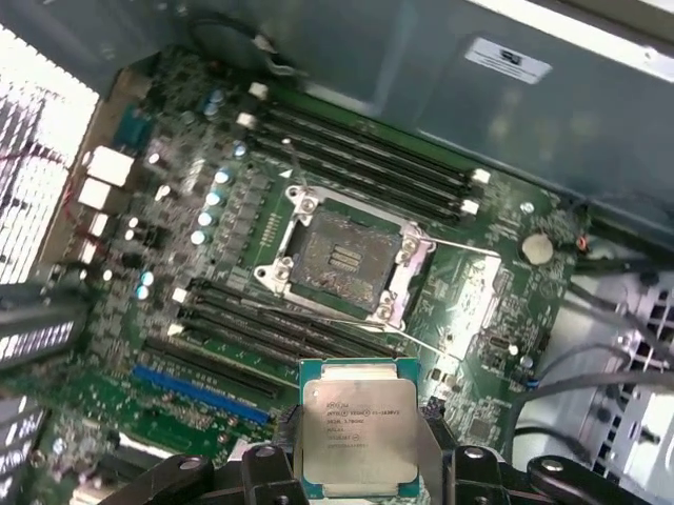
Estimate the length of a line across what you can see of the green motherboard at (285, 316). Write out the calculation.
Actual size ≈ 27.6 cm
Edge pixels: (110, 244), (507, 407)
Size in the image = √((507 − 110)² + (407 − 244)²) = 429 px
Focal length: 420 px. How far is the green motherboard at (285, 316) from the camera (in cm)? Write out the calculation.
Distance from the camera = focal length × actual size ÷ size in the image = 420 × 27.6 ÷ 429 = 27.0 cm
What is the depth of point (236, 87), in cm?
27.0
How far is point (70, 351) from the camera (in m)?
0.251
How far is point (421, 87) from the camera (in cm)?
20.8
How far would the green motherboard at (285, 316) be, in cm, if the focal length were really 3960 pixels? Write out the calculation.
Distance from the camera = focal length × actual size ÷ size in the image = 3960 × 27.6 ÷ 429 = 254.8 cm
